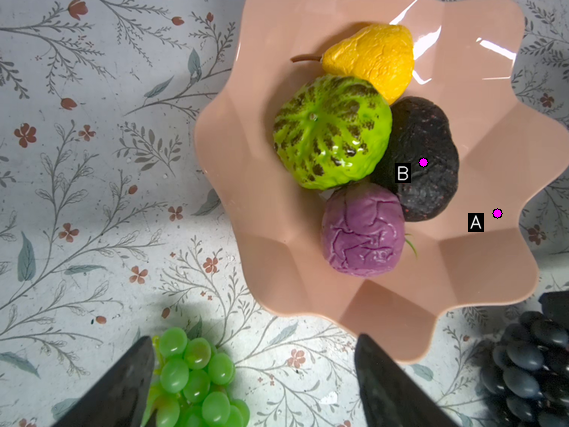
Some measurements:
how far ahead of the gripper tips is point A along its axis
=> 106 millimeters
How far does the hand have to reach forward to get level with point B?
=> 103 millimeters
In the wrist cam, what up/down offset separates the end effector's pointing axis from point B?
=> Up: 35 millimeters
